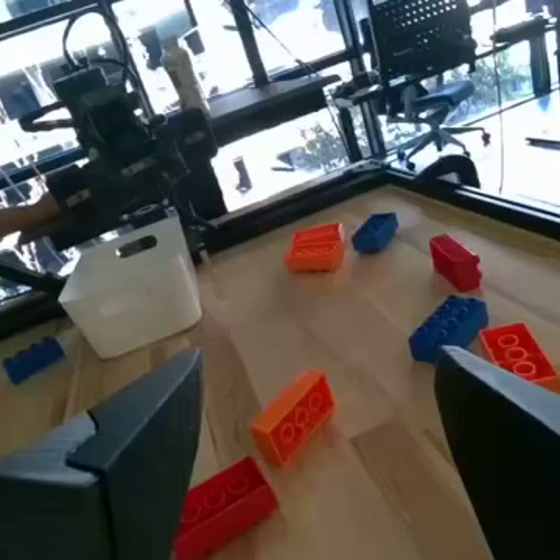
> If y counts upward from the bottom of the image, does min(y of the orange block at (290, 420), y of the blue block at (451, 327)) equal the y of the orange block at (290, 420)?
yes
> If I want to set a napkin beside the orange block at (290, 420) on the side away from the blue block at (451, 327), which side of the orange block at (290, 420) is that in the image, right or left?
left
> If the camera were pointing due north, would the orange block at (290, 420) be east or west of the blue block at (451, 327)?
west
